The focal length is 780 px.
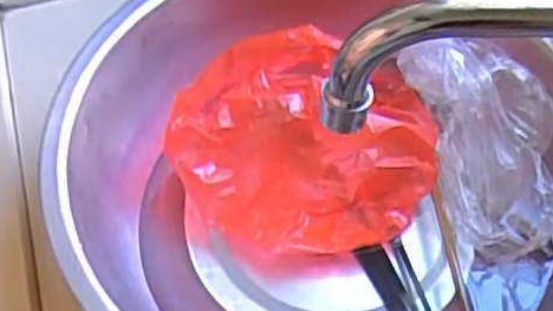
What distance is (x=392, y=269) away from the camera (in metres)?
0.56

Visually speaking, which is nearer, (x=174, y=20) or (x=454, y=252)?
(x=454, y=252)

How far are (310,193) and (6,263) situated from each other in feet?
0.73

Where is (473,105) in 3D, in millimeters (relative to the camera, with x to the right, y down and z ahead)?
(137, -35, 533)

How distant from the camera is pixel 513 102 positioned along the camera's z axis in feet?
1.81

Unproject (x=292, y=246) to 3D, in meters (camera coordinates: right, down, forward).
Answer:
(0.012, 0.065, 0.555)

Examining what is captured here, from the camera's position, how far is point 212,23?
63.2 cm

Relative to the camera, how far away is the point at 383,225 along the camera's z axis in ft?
1.83

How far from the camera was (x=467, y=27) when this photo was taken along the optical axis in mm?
309

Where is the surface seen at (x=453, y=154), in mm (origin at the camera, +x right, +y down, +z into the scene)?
(132, -1, 574)

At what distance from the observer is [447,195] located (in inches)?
22.36

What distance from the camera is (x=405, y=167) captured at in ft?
1.85

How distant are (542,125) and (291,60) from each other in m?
0.20

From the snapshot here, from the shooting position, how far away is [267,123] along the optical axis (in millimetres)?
576

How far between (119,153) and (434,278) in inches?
9.84

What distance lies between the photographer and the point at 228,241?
0.58 meters

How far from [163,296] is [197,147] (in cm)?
10.8

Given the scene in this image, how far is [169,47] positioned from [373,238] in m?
0.22

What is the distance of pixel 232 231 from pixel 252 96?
0.327 ft
